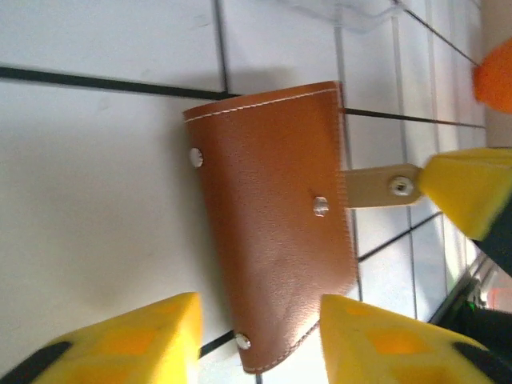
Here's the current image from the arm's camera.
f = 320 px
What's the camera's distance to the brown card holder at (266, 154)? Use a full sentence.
The camera is separated from the brown card holder at (266, 154) by 11.8 cm.
